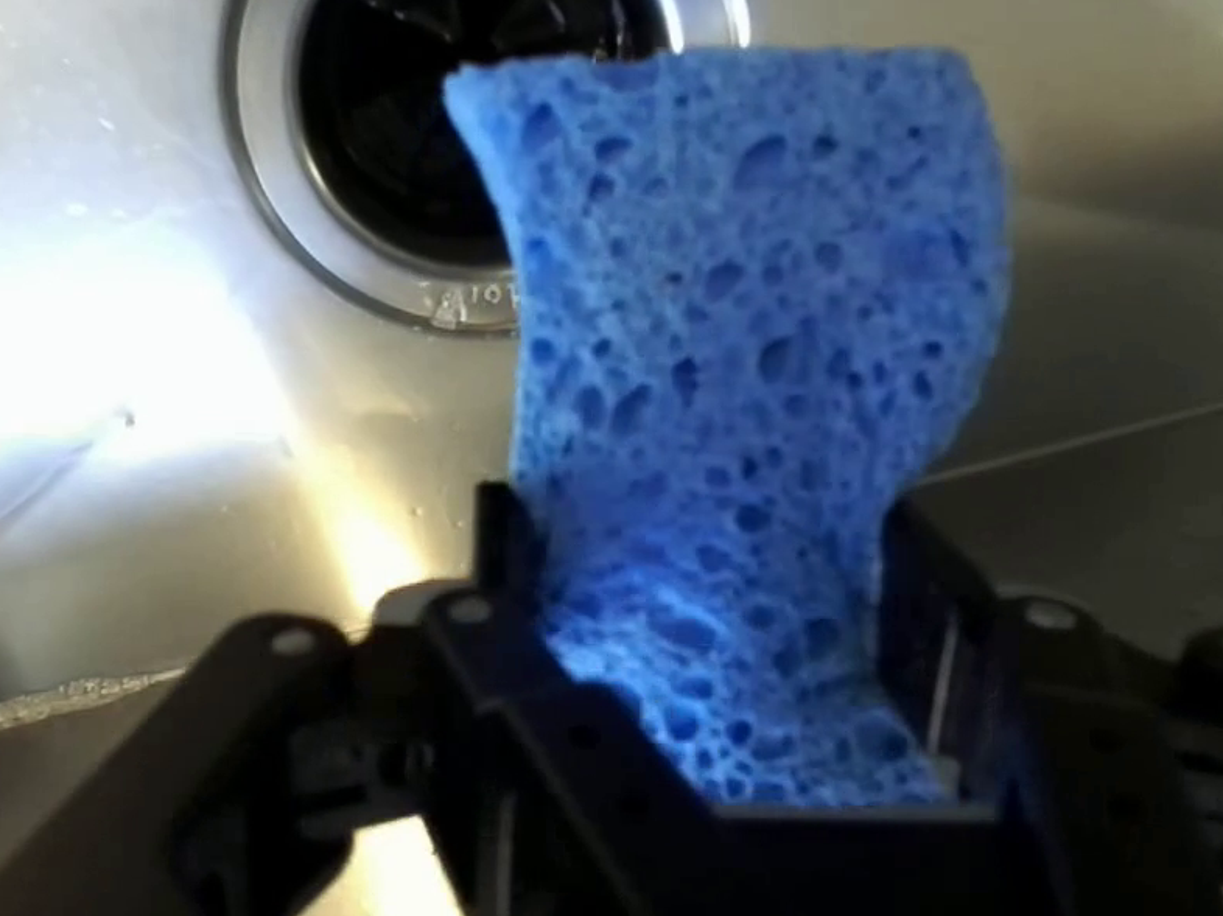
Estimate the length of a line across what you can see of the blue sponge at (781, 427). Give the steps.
Actual size ≈ 6.0 cm
Edges: (512, 444), (964, 417)
Apparent size = √((964 - 512)² + (444 - 417)²) = 453 px
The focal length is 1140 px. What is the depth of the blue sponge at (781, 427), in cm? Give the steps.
Distance from the camera = focal length × actual size / apparent size = 1140 × 6.0 / 453 = 15.1 cm
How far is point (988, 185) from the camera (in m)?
0.149
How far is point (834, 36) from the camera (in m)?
0.262
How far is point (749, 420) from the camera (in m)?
0.148
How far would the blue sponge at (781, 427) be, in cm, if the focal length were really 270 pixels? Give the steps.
Distance from the camera = focal length × actual size / apparent size = 270 × 6.0 / 453 = 3.6 cm
